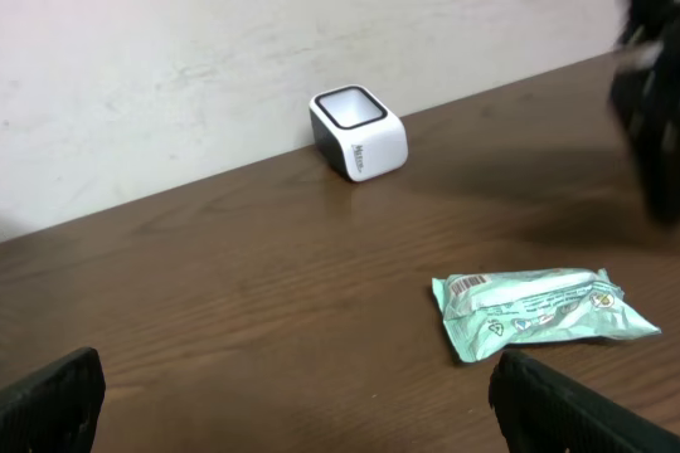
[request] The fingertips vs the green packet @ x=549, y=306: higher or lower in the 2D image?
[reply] Lower.
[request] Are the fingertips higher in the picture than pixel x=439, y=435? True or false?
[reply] True.
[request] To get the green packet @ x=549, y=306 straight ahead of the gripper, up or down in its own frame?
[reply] Down.
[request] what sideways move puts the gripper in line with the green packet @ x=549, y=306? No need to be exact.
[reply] Right 18 centimeters.
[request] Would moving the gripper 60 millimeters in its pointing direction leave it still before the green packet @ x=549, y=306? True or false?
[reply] True.
